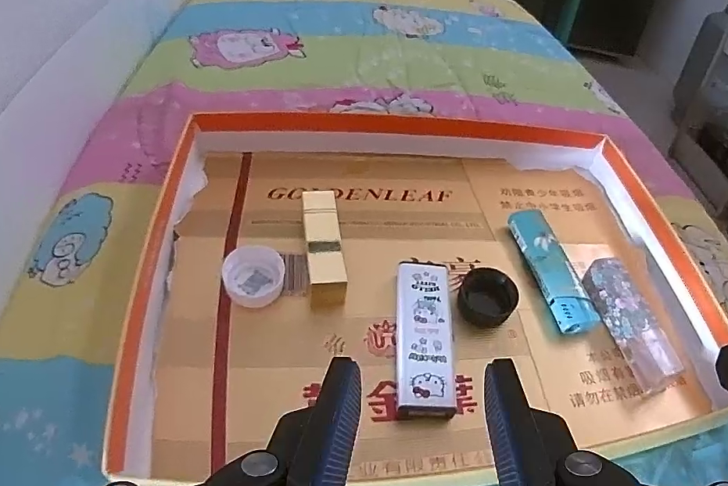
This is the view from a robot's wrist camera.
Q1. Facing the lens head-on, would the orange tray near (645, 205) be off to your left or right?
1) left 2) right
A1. 1)

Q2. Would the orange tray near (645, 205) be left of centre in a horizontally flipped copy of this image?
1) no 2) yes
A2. 2)

